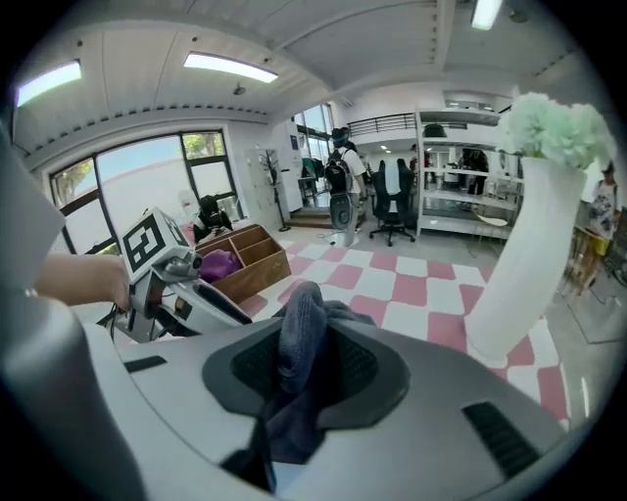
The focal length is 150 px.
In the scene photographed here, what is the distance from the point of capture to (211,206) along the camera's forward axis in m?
1.286

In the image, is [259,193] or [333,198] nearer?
[333,198]

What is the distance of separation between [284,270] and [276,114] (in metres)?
4.245

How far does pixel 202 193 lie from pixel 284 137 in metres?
2.593

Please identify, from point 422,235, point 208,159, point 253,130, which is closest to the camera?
point 422,235

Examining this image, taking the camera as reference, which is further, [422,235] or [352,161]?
[422,235]

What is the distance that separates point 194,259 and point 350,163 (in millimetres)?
1851

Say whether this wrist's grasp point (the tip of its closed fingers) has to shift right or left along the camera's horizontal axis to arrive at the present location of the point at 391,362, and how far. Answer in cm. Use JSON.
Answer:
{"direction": "right", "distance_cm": 3.9}

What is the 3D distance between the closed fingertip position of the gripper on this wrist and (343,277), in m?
0.230

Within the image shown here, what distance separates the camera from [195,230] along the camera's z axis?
1354 mm

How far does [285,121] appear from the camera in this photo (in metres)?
3.349

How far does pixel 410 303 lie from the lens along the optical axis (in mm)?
220

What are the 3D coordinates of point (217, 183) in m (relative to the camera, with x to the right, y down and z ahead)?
(-1.998, -1.345, 2.703)

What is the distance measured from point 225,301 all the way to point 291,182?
377.2 cm

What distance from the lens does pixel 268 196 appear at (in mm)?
3003

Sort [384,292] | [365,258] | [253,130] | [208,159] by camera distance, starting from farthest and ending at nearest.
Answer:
1. [253,130]
2. [208,159]
3. [365,258]
4. [384,292]

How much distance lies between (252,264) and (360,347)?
10.84 inches

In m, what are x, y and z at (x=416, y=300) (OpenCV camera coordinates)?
(0.188, 0.097, 0.222)

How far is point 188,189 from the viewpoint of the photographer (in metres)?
2.228

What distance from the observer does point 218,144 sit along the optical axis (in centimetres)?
254.7

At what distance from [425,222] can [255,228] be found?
2.550 meters

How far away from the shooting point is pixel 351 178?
5.417ft

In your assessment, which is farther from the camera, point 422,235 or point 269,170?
point 269,170

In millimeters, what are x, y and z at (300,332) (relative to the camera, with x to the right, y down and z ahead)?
(-6, 48, 76)

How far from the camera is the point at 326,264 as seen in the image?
37.8 cm

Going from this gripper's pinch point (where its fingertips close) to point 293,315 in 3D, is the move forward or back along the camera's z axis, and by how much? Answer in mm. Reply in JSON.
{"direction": "back", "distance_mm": 23}

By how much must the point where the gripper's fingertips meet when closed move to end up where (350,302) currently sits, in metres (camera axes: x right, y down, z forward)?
(0.078, 0.049, 0.148)
